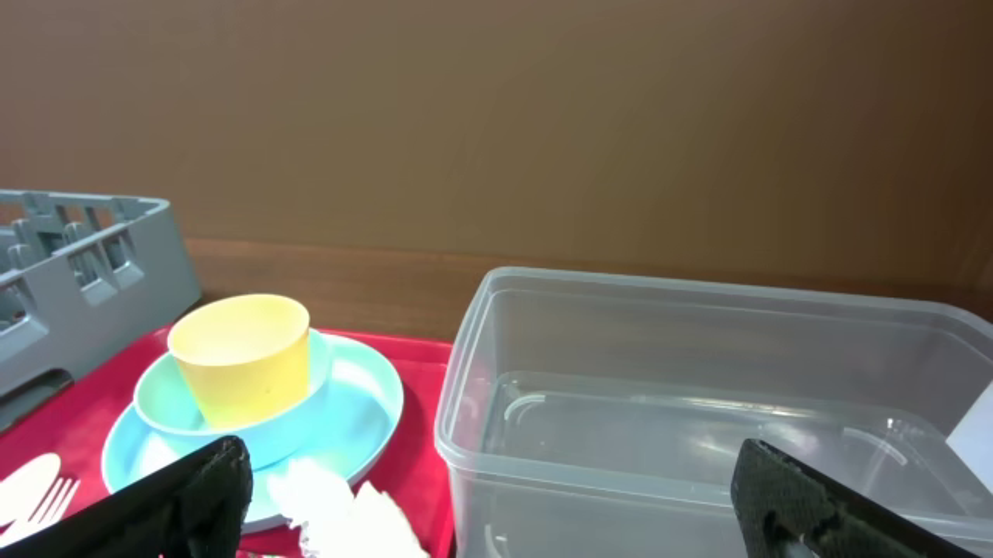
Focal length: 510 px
Q: Is the right half of the image free of the white fork @ (53, 506)? Format: JSON
A: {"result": "yes"}
Q: Turn this picture through a full turn: is the white fork @ (53, 506) then on the right or left of it? Format: JSON
A: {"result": "left"}
